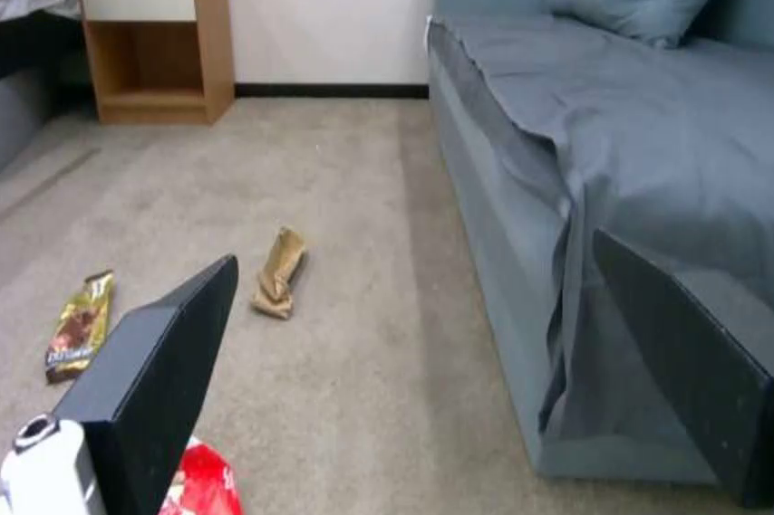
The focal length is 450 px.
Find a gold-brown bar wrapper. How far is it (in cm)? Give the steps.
Pixel: (80, 325)
Edge pixels: (63, 381), (103, 271)
Span in pixels = √((103 − 63)² + (381 − 271)²) = 117 px
Real span ≈ 19.4 cm
Depth = focal length × real span / span in pixels = 450 × 19.4 / 117 = 74.6 cm
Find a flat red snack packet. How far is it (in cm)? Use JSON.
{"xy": [201, 499], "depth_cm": 47.6}
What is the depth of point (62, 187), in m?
1.165
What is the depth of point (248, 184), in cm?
119.6
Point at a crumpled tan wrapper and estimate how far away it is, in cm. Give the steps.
Pixel: (280, 271)
Edge pixels: (269, 315), (292, 229)
Span in pixels = √((292 − 269)² + (315 − 229)²) = 89 px
Real span ≈ 16.0 cm
Depth = focal length × real span / span in pixels = 450 × 16.0 / 89 = 80.9 cm
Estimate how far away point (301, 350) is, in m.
0.706
